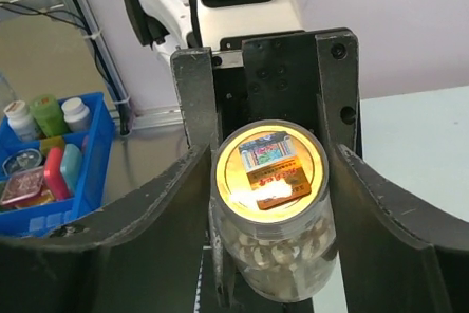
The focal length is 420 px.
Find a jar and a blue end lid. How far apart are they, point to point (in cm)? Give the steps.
Jar: pixel (270, 201), depth ~ 13.5 cm
Blue end lid: pixel (71, 164), depth ~ 65.4 cm
Gap across the image ~ 32.6 cm
Depth gap = 65.4 - 13.5 = 51.9 cm
Straight-line distance = sqrt(gap across the image**2 + depth gap**2) = sqrt(32.6**2 + 51.9**2) = 61.3 cm
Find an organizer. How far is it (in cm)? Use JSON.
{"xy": [36, 220], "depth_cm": 65.8}
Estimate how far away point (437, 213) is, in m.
0.085
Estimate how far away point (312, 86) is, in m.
0.229
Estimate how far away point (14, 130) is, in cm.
78.2
